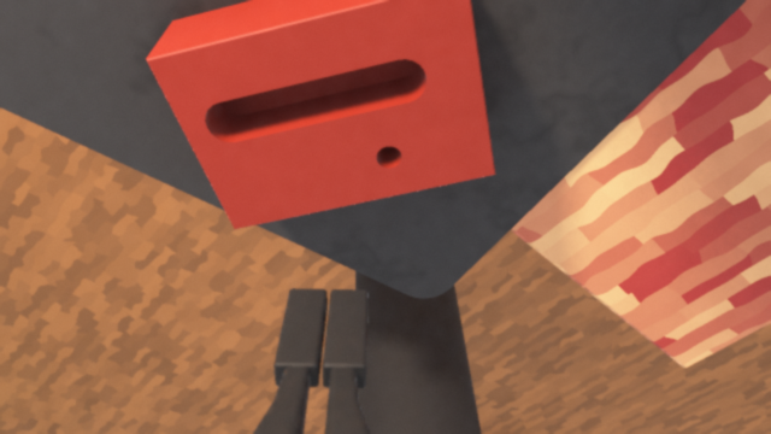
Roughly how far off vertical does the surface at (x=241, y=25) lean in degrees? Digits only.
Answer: 0
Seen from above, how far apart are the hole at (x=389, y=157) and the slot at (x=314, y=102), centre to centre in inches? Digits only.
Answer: 1.3
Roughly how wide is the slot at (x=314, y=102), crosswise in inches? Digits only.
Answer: 0.6
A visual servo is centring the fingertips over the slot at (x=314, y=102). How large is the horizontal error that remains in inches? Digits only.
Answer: 0.8
